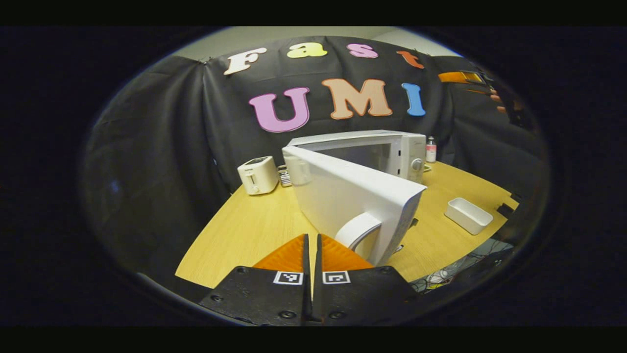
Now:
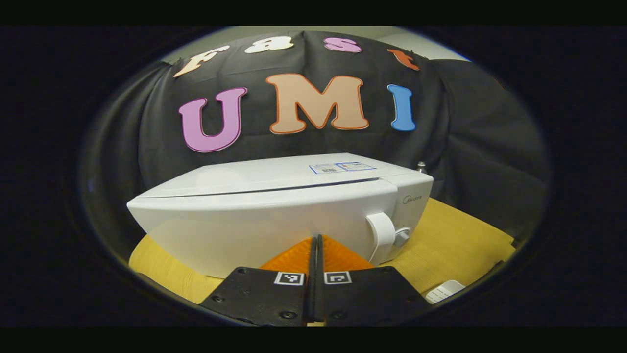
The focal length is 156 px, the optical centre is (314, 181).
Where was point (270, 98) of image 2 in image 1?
[325, 95]
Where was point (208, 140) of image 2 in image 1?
[282, 124]
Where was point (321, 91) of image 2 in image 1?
[359, 91]
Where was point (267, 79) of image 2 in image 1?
[322, 82]
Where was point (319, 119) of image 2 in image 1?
[361, 109]
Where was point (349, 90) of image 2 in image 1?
[377, 89]
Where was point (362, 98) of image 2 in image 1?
[386, 94]
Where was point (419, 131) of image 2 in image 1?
[428, 116]
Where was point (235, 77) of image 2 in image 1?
[293, 78]
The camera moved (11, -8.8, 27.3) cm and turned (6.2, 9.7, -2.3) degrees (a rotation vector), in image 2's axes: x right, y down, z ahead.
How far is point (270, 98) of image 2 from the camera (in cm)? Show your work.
In image 1: (325, 95)
Lens distortion: too large to triangulate
Estimated depth ~ 46.3 cm
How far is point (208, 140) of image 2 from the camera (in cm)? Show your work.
In image 1: (282, 124)
Lens distortion: too large to triangulate
Estimated depth ~ 46.8 cm
